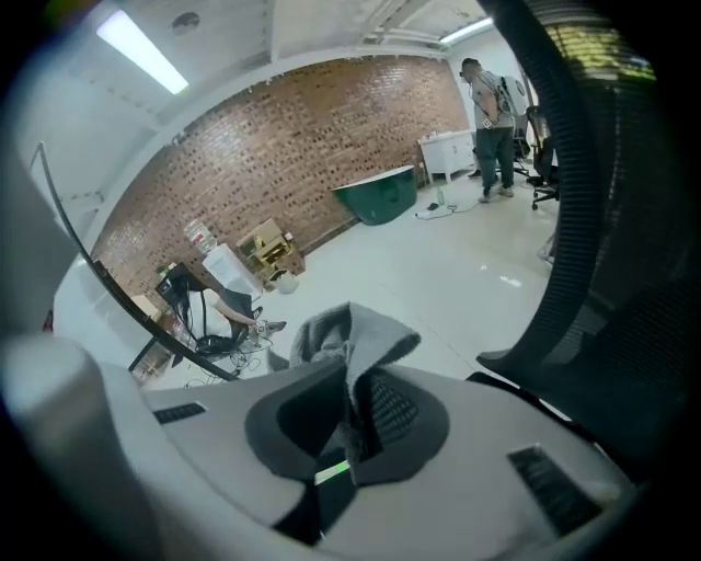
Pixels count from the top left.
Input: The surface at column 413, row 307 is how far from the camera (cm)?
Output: Looks like 114.2 centimetres.
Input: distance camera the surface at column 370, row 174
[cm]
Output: 232.8 centimetres from the camera.
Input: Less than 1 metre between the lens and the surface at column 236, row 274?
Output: No.
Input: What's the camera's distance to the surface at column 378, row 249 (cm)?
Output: Depth: 185.5 centimetres.
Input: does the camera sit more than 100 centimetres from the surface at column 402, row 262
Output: Yes.
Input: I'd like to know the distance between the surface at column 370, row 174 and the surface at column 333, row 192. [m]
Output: About 0.679 metres, straight-line.
